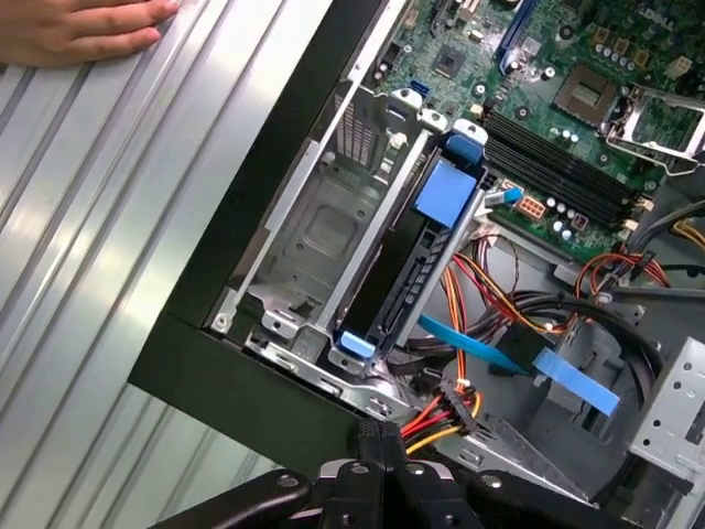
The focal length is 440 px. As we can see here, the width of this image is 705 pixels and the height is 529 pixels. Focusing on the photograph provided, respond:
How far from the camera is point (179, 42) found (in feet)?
1.191

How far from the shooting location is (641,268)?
30.8cm

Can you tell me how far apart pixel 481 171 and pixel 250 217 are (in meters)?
0.116

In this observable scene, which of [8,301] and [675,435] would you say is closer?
[675,435]

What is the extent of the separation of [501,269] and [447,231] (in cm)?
16.4

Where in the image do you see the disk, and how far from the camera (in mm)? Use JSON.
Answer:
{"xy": [413, 274], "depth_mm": 212}

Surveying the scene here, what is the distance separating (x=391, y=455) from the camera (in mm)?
121

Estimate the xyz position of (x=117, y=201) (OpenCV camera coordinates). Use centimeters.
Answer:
(-19.8, -5.8, 36.3)

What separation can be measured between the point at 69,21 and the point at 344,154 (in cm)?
23.4

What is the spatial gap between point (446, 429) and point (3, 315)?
0.377 meters

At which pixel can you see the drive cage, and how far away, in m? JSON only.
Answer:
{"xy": [314, 237], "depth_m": 0.362}

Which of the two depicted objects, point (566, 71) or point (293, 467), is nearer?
point (293, 467)

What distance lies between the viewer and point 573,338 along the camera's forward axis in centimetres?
30.8

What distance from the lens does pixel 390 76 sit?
0.348 meters

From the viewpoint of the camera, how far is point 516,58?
0.351 m

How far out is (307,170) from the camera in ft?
0.644

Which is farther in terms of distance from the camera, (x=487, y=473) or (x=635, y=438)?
(x=635, y=438)

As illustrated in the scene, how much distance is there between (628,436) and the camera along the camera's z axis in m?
0.207

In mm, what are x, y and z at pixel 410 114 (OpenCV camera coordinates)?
(28, -76, 213)
